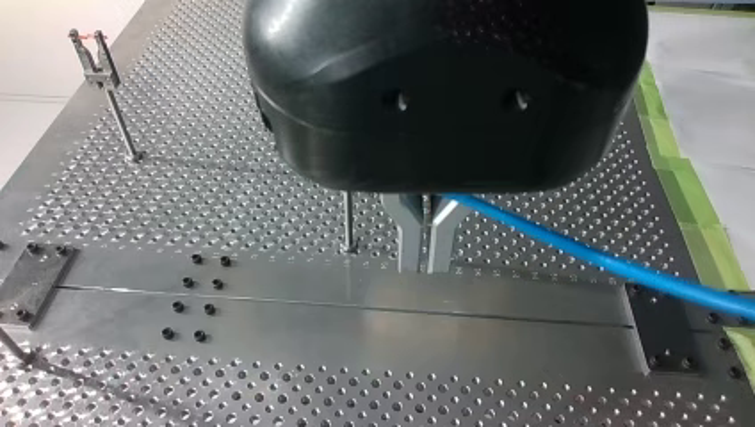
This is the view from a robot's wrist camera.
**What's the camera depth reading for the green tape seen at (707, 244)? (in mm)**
Roughly 609 millimetres from the viewpoint.

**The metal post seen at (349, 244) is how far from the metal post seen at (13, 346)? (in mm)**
It's about 320 millimetres.

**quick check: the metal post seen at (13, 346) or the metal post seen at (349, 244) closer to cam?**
It's the metal post seen at (13, 346).

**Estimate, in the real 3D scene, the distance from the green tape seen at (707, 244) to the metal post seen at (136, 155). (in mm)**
Roughly 683 millimetres in a straight line.

